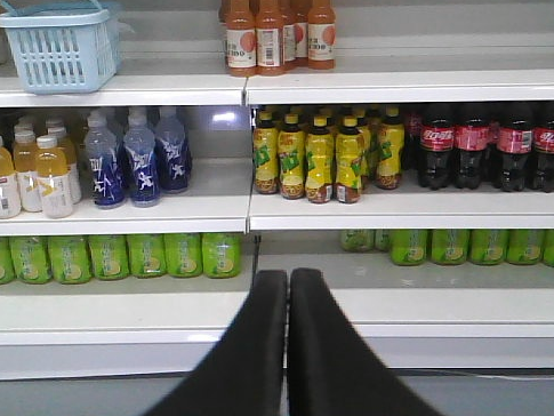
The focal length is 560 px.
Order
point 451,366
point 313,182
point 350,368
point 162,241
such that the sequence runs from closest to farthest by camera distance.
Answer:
point 350,368
point 313,182
point 451,366
point 162,241

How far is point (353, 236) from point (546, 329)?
20.87 inches

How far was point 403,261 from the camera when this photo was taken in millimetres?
1539

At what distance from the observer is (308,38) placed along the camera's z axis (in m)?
1.305

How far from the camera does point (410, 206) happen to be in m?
1.318

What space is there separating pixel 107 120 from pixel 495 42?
988 millimetres

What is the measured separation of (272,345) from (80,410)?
4.610 ft

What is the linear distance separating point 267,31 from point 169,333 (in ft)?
2.382

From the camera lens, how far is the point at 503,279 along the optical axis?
1481 mm

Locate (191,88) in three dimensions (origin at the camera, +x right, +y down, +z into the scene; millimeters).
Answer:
(-179, -249, 1171)

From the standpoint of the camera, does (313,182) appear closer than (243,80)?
No

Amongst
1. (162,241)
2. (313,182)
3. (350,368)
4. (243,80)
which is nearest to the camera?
(350,368)

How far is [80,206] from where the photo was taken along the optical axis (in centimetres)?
135.1

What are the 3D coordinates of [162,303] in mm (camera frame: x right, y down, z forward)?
(-284, 236, 1436)

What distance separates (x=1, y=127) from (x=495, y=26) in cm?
124.3

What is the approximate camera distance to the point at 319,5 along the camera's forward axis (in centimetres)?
126.7

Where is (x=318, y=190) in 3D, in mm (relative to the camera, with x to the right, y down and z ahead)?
(95, -41, 1317)

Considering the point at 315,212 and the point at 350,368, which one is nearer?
the point at 350,368

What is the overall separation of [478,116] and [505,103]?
0.078m

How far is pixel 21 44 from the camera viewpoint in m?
1.077

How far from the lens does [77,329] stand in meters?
1.354

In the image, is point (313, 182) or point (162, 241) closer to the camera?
point (313, 182)

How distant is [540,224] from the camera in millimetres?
1275
